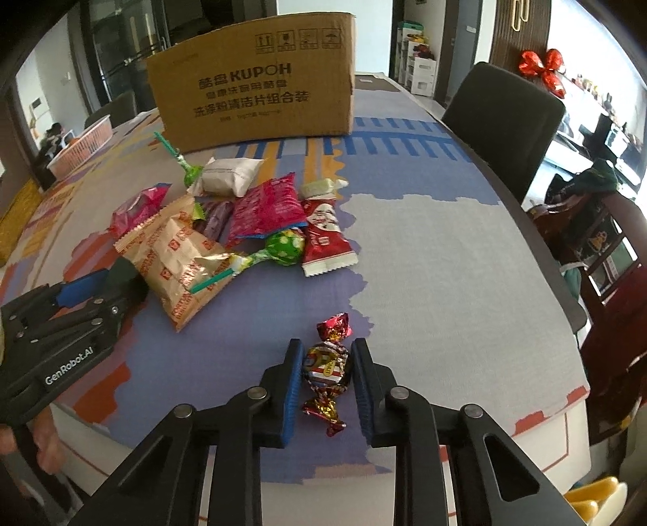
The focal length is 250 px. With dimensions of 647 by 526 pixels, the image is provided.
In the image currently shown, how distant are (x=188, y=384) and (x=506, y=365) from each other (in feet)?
0.615

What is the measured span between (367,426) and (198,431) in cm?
5.4

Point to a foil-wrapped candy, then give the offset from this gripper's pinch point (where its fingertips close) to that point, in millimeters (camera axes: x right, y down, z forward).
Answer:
(326, 370), offset (-1, 3, -26)

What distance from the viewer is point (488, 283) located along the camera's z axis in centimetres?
14.9

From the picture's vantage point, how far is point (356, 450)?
3.79 inches

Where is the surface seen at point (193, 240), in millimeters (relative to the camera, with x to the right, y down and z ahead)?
(-83, -24, 138)

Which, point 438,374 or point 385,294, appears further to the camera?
point 385,294

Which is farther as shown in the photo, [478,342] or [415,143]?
[415,143]

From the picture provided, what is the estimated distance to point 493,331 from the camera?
0.425 feet

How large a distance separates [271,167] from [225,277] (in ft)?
0.455

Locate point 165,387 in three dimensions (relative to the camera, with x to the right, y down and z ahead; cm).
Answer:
(-9.6, 6.4, 11.5)

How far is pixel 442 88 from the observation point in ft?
7.957

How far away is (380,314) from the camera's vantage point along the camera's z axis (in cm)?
14.0

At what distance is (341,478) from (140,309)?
0.553 feet

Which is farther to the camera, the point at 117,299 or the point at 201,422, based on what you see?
the point at 117,299

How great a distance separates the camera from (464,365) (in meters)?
0.120

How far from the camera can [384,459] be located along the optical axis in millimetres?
93

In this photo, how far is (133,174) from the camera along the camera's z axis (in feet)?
0.851
